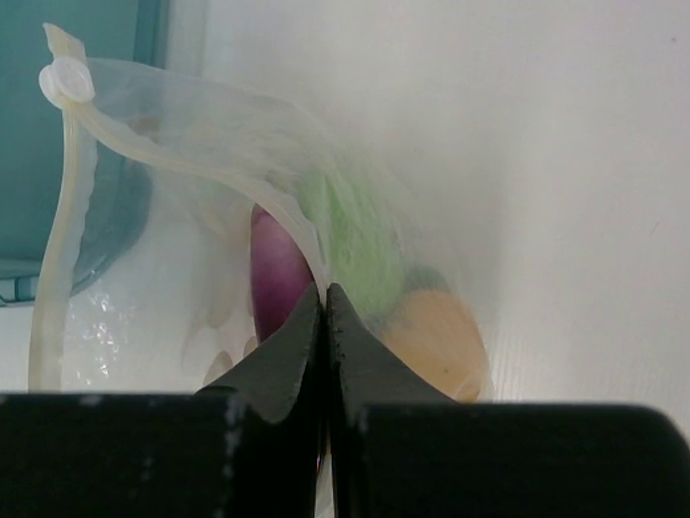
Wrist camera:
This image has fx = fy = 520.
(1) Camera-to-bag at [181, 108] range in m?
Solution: 0.411
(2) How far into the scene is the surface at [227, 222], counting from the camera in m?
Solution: 0.398
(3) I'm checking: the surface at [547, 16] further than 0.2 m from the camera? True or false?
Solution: True
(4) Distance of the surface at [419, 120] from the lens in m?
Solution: 0.409
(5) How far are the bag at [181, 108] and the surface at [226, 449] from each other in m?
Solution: 0.418
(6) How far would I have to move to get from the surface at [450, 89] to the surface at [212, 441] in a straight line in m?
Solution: 0.415
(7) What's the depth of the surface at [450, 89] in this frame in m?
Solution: 0.412
